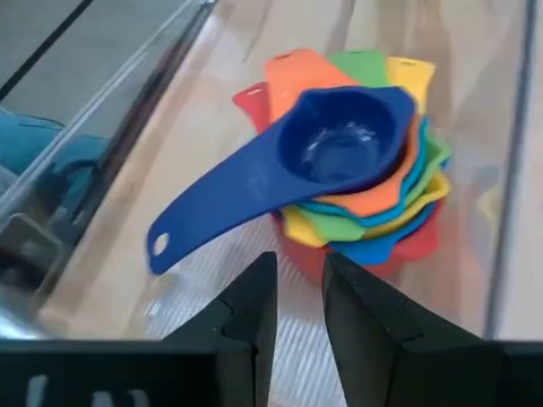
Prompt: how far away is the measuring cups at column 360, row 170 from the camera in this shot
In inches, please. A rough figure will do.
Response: 6

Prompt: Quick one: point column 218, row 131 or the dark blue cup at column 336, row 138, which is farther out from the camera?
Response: point column 218, row 131

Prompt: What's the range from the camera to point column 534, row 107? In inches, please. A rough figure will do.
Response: 10

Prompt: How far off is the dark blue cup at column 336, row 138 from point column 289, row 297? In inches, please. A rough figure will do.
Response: 4

